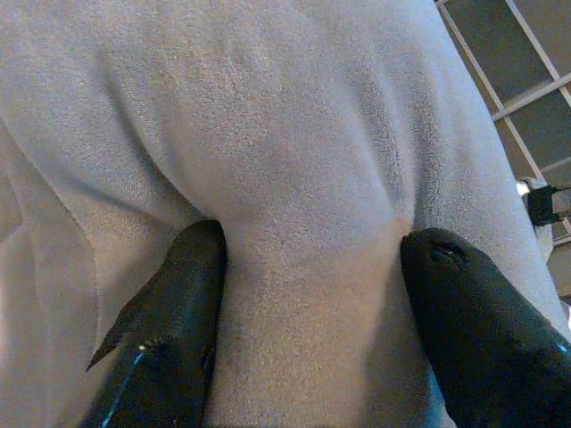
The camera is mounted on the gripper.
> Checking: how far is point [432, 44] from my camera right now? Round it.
4 in
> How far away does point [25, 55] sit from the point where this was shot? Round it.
3 in
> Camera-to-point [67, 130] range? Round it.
3 in
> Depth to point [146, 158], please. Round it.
3 in
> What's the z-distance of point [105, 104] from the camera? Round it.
3 in
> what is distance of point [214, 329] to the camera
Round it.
3 in
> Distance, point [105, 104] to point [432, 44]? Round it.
3 in
